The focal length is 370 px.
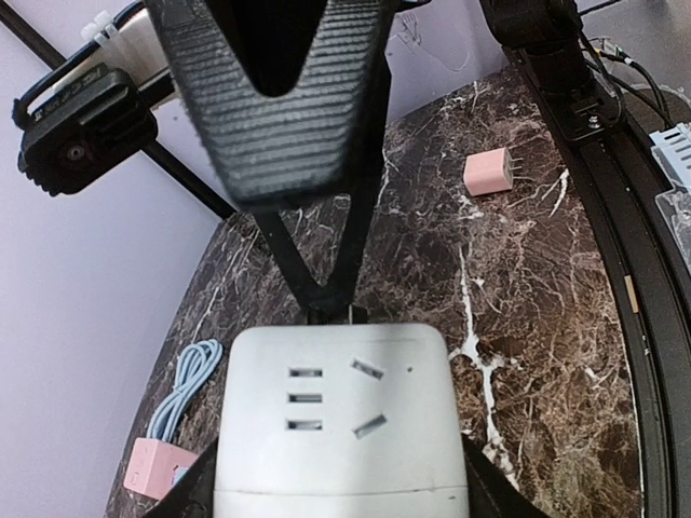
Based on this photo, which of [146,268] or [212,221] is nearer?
[146,268]

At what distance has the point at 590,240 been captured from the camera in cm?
23.8

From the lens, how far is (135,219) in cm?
71.8

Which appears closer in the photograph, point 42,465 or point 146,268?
point 42,465

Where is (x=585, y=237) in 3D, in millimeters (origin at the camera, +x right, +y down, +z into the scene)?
(192, -17, 241)

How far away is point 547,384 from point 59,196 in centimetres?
81.2

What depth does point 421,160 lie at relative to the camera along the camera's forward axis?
17.78 inches

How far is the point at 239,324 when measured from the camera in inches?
19.84

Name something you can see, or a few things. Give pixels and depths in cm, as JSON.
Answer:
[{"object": "cube", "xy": [341, 421], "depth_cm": 7.5}]

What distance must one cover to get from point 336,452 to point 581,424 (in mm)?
188

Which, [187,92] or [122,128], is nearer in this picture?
[187,92]

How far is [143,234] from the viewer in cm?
72.2

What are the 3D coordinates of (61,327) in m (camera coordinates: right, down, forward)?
(-0.494, 0.120, 0.530)

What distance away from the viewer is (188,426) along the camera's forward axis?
1.422 ft

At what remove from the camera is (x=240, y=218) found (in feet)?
2.522

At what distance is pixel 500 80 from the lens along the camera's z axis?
1.453 ft

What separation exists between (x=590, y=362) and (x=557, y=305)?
0.050 m

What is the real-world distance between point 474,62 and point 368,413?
2.070ft
